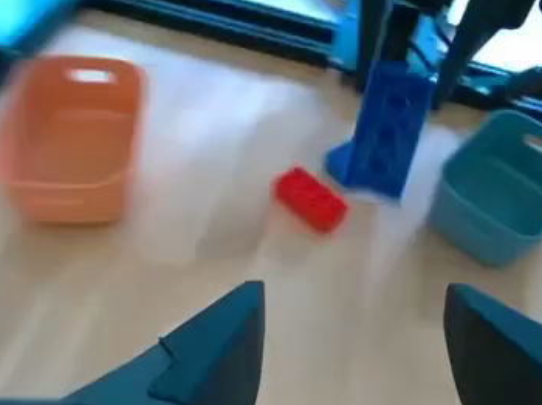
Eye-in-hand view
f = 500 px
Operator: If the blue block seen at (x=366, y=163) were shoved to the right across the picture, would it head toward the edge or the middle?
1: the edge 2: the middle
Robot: 1
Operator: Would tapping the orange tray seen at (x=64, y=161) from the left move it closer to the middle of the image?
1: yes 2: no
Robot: 1
